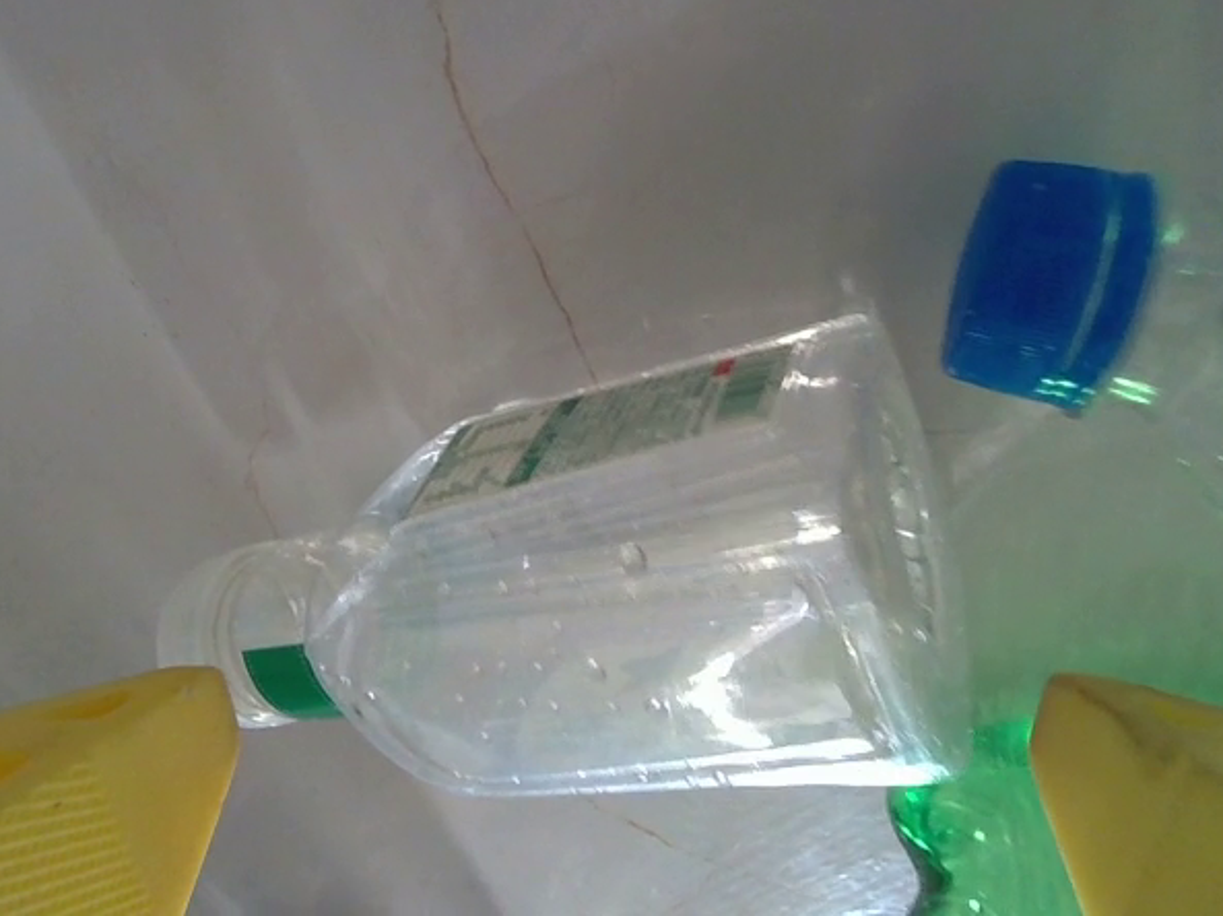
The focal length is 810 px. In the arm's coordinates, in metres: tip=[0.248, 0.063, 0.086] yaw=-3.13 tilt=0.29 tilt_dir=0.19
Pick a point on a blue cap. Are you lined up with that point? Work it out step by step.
Blue cap: pixel (1050, 277)
Spot straight below the gripper: (697, 535)
Offset right in the image ≈ 0.040 m
Offset up in the image ≈ 0.044 m
Image right, in the arm's axes = (cos(yaw), sin(yaw)) = (cos(-3.13), sin(-3.13)) = (-1.000, -0.012)
Image up, in the arm's axes = (-sin(yaw), cos(yaw)) = (0.012, -1.000)
Move = offset right × image right + offset up × image up = 0.040 × (-1.000, -0.012) + 0.044 × (0.012, -1.000) = (-0.039, -0.044) m
New position = tip + move = (0.248, 0.063) + (-0.039, -0.044) = (0.209, 0.019) m
Distance to move = √((-0.039)² + (-0.044)²) = 0.059 m
Lined up (within 0.02 m)? 0.059 ≥ 0.02, so no
